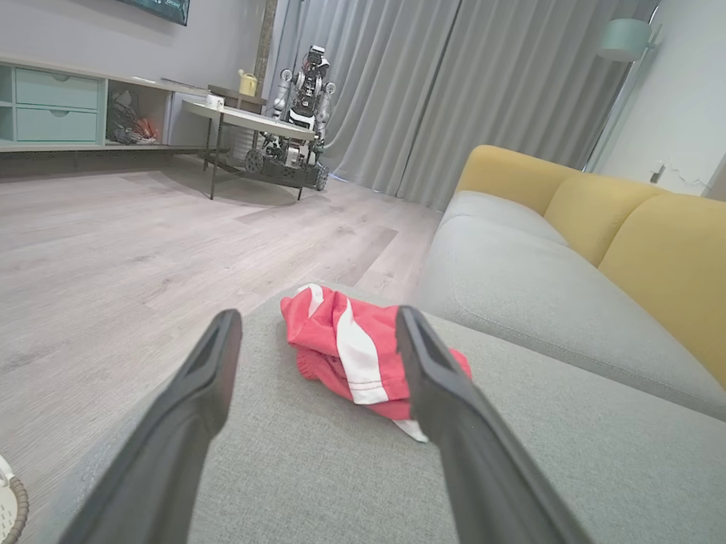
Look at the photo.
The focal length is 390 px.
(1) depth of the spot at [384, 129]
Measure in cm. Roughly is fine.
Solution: 393 centimetres
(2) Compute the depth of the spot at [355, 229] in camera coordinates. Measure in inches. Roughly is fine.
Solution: 96 inches
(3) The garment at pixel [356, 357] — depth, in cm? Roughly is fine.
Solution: 34 centimetres
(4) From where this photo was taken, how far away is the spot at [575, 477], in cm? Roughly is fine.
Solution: 35 centimetres
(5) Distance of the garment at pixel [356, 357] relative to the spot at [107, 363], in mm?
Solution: 737 millimetres
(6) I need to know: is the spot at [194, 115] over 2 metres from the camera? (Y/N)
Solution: Y
